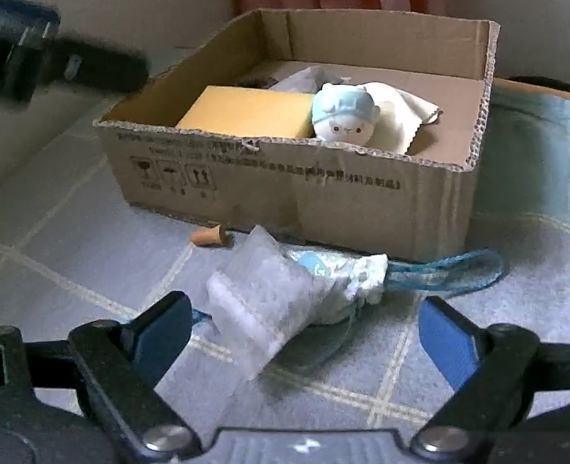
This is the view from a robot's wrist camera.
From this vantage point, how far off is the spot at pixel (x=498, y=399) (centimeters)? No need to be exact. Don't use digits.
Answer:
seven centimetres
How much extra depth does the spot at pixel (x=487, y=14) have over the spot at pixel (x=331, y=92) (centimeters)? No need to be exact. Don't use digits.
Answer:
sixty-nine centimetres
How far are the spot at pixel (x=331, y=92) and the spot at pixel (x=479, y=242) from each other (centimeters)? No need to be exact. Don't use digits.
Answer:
fifteen centimetres
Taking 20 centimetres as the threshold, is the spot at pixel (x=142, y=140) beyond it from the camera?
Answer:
yes
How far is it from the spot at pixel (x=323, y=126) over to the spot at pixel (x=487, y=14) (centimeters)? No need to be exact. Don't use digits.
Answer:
ninety-six centimetres
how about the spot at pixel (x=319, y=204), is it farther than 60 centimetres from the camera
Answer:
no
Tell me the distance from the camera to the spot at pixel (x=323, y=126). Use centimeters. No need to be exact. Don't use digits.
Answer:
thirty-three centimetres
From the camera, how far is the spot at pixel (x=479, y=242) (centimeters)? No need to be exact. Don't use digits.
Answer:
twenty-nine centimetres
